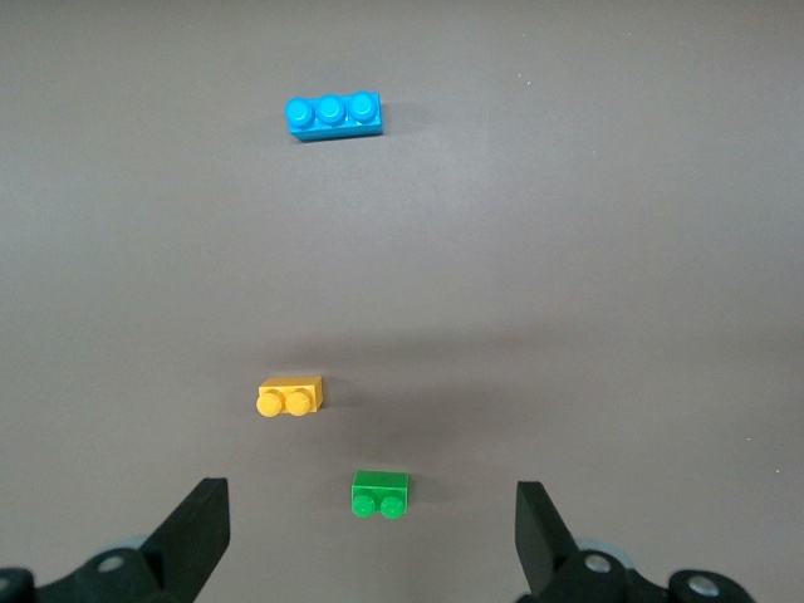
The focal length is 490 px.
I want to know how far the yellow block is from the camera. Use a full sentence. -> Along the camera's viewing axis, the yellow block is 0.519 meters out.
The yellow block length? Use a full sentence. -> The true length of the yellow block, not its pixel size, is 0.068 meters.
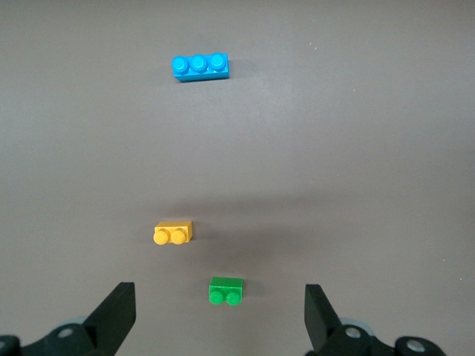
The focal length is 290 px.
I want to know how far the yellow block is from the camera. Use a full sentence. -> Along the camera's viewing axis, the yellow block is 0.518 meters out.
